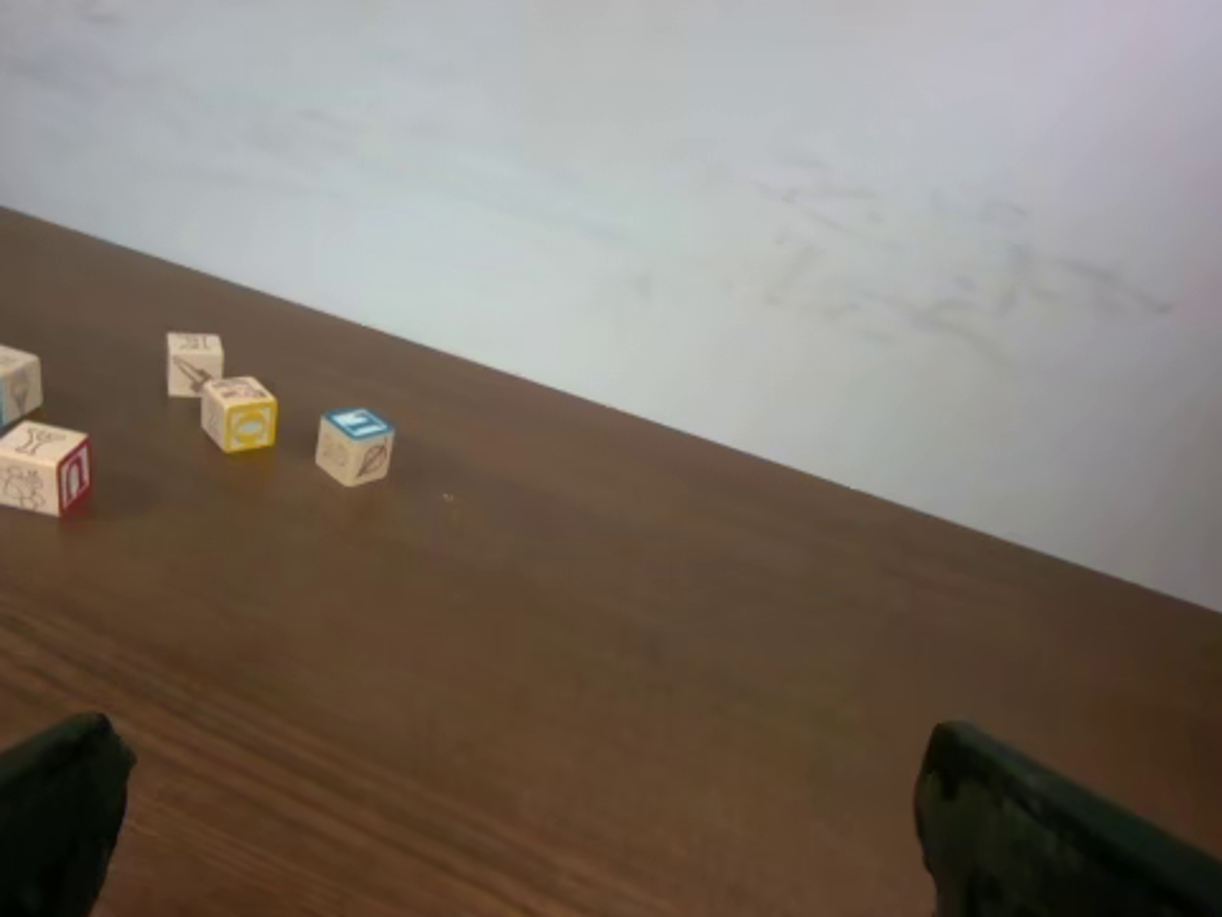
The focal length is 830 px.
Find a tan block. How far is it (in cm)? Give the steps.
Position in the image: (42, 459)
Endpoints: (40, 424), (40, 513)
Apparent span = 513 - 424 = 89 px
True span ~ 4.1 cm
Depth = focal length * true span / apparent span = 830 * 4.1 / 89 = 38.2 cm
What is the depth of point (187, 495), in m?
0.418
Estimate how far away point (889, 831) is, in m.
0.329
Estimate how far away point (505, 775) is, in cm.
31.1
